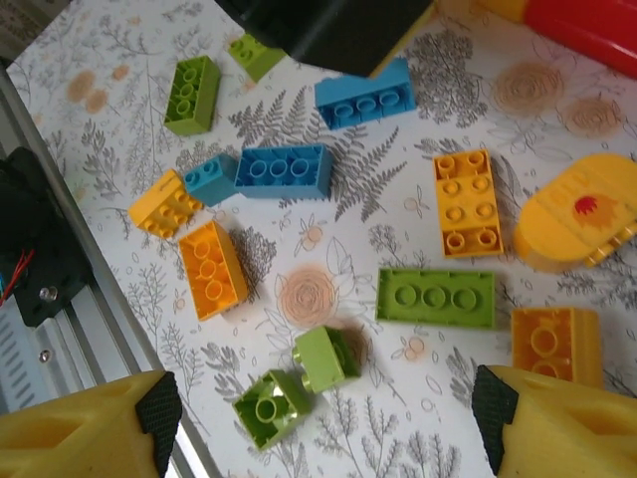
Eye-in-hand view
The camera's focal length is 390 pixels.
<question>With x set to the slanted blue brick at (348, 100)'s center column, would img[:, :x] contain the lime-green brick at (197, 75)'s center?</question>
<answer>Yes</answer>
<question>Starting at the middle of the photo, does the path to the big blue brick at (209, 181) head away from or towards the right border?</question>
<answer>Away from</answer>
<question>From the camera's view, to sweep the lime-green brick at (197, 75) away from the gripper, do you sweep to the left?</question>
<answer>Yes</answer>
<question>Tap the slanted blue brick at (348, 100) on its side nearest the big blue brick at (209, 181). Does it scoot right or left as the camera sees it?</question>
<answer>Right</answer>
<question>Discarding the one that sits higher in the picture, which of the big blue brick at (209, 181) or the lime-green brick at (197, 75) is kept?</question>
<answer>The big blue brick</answer>
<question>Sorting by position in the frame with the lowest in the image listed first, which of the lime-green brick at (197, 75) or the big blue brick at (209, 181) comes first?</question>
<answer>The big blue brick</answer>
